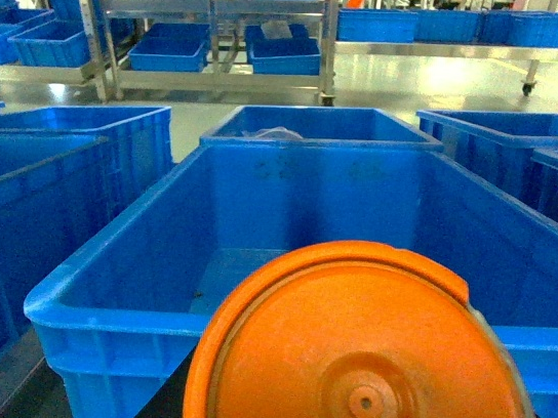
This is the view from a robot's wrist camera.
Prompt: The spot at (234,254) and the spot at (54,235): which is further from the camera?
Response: The spot at (234,254)

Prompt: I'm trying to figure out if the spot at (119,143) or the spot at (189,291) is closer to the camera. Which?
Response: The spot at (189,291)

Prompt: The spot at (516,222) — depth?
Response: 13.0 inches

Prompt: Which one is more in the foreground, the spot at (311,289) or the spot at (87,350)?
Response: The spot at (311,289)

